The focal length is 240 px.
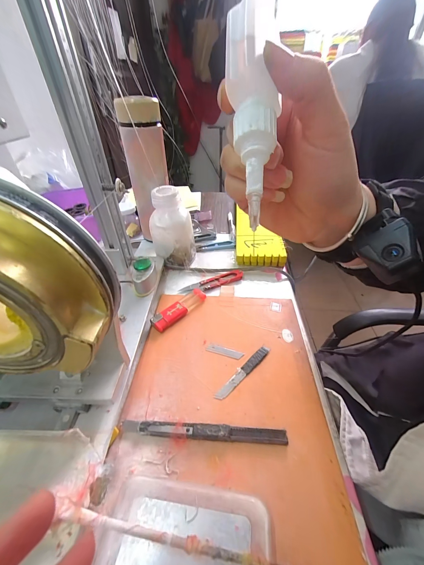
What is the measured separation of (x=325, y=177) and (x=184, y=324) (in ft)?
0.727

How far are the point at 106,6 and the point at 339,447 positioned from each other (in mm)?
1528

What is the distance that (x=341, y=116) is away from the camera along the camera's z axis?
0.126 meters

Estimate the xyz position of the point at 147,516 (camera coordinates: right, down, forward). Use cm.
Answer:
(-4.5, 16.5, 16.6)

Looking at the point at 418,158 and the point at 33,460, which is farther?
the point at 418,158

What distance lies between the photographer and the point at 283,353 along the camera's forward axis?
26.6cm

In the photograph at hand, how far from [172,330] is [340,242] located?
20.7cm

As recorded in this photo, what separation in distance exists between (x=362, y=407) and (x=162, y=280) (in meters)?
0.318

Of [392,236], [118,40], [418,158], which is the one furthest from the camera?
[118,40]

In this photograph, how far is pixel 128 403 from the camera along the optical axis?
227 millimetres

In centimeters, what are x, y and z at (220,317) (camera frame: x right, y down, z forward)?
(1.2, 4.5, 31.1)

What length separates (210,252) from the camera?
0.435 metres

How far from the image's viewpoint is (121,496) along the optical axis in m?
0.176

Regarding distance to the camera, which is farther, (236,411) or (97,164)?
(97,164)

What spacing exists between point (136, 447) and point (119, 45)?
1443 millimetres

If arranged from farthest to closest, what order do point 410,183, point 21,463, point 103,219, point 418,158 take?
point 418,158
point 103,219
point 410,183
point 21,463

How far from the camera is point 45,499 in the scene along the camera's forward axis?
3.20 inches

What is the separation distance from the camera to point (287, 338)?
28.4 centimetres

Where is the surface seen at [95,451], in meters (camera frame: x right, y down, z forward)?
(-0.089, 0.129, 0.180)

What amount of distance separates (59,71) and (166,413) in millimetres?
328

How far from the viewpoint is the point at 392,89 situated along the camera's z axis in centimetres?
72.6

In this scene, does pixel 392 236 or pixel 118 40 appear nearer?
pixel 392 236

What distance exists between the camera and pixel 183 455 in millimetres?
195
